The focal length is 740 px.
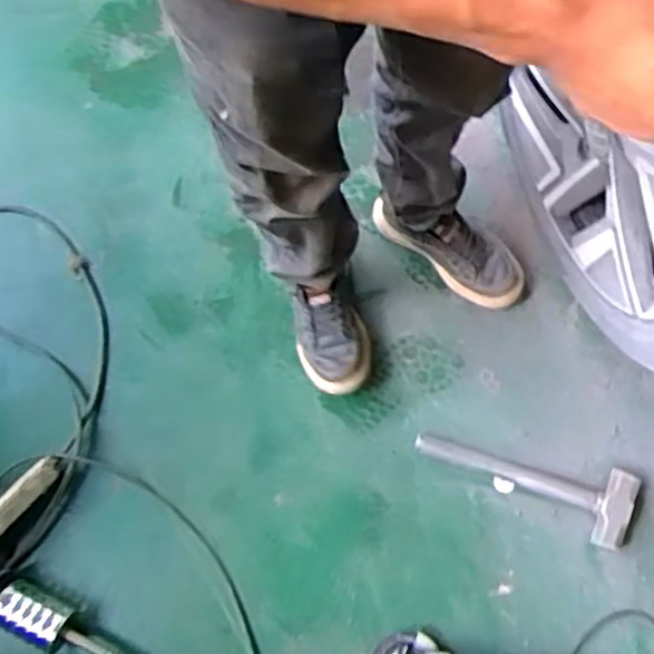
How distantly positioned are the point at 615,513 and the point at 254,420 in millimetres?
539

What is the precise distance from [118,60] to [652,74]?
1196 millimetres

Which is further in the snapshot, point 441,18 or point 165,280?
point 165,280

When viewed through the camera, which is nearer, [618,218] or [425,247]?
[618,218]

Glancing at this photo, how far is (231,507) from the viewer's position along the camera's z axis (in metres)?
1.102

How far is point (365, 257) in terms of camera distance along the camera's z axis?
48.35 inches

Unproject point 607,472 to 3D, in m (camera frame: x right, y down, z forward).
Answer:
(0.414, 0.215, 1.082)

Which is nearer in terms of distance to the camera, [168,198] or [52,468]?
[52,468]

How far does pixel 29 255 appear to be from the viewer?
4.131 feet

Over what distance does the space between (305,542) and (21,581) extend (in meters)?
0.390

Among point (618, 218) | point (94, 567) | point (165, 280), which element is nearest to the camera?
point (618, 218)

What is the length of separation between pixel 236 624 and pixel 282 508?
168mm

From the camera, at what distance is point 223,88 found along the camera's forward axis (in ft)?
1.901

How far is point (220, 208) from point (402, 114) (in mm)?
468

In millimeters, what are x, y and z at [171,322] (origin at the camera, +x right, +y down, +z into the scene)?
(-243, -7, 1181)

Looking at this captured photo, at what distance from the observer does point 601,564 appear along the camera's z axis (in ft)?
3.443

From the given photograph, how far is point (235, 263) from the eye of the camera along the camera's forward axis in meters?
1.258

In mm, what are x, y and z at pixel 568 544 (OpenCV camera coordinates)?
(350, 315, 1066)

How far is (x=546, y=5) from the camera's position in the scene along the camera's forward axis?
0.339m

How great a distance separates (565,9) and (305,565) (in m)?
0.904

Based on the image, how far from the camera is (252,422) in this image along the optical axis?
3.718ft

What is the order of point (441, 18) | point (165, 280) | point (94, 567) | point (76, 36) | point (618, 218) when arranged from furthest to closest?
1. point (76, 36)
2. point (165, 280)
3. point (94, 567)
4. point (618, 218)
5. point (441, 18)

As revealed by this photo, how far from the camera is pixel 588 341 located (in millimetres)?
1149
